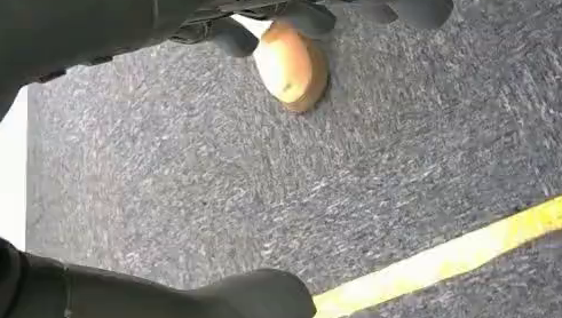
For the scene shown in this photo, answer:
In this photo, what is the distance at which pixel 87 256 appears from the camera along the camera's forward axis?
116.7cm

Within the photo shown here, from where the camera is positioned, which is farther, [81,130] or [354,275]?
[81,130]

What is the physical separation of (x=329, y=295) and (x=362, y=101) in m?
0.288

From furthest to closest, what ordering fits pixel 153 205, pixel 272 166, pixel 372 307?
pixel 153 205, pixel 272 166, pixel 372 307

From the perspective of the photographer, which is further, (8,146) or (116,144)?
(8,146)

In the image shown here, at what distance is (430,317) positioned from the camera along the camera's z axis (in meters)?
0.605

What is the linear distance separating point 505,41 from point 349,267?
36.5cm

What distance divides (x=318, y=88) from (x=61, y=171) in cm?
86.1

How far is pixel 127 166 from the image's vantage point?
1.117 m

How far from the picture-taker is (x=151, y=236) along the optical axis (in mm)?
1014

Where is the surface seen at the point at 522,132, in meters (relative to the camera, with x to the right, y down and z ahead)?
(0.286, -0.032, 0.564)

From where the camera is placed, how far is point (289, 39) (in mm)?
769

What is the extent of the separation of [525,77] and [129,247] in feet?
2.738

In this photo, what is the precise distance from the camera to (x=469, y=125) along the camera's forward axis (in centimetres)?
60.8

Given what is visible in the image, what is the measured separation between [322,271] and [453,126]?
28.3 centimetres

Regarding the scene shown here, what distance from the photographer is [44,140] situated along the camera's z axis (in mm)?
1423

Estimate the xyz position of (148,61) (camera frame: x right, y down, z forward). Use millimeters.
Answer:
(-301, -224, 1127)

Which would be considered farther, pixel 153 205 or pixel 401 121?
pixel 153 205

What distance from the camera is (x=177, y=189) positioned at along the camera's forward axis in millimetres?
983

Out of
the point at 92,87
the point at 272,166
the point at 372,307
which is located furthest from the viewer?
the point at 92,87

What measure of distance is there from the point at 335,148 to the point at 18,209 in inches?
44.20

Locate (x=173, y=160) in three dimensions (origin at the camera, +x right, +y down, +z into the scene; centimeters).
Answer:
(-21.7, 0.3, 100.9)

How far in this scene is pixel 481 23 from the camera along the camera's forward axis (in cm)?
61.6
